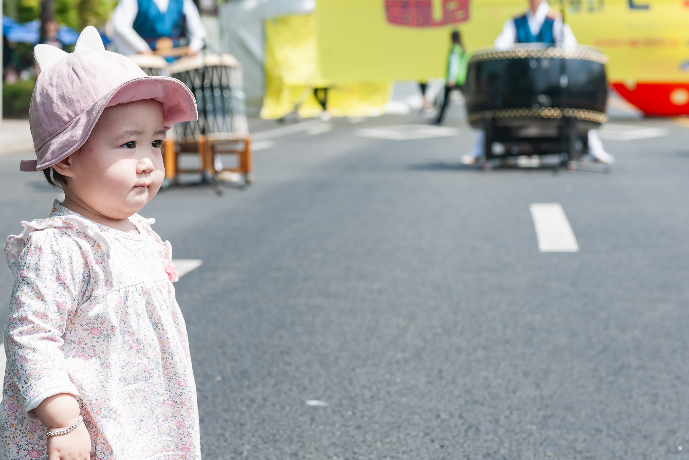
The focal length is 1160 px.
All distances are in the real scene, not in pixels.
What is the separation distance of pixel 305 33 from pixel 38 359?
25265mm

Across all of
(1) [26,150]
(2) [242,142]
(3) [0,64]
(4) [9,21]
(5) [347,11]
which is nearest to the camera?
(2) [242,142]

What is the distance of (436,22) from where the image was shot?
21413 mm

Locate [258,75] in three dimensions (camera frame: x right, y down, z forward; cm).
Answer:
(-202, -361, 2710)

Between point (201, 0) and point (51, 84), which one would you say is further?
point (201, 0)

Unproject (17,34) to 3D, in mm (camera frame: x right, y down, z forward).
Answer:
(-10840, -6460, 38280)

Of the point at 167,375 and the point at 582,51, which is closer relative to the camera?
the point at 167,375

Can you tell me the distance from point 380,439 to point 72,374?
5.05 feet

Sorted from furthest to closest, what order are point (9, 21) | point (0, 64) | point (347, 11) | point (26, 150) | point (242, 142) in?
1. point (9, 21)
2. point (347, 11)
3. point (0, 64)
4. point (26, 150)
5. point (242, 142)

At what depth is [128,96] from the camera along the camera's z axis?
1.97 meters

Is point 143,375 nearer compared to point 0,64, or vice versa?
point 143,375

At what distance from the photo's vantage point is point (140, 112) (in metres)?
2.00

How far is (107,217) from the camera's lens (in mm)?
2042

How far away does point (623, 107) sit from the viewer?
111 feet

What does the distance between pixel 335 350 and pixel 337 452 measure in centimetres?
121

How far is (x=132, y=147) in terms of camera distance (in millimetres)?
2006

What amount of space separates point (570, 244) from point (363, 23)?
15.1 m

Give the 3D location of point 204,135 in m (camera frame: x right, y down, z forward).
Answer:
(-1.20, -0.80, 9.90)

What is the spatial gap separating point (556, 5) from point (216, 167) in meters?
12.4

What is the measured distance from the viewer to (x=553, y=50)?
446 inches

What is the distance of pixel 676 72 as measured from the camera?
845 inches

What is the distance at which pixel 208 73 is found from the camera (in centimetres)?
975

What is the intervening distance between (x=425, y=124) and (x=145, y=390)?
2013 cm
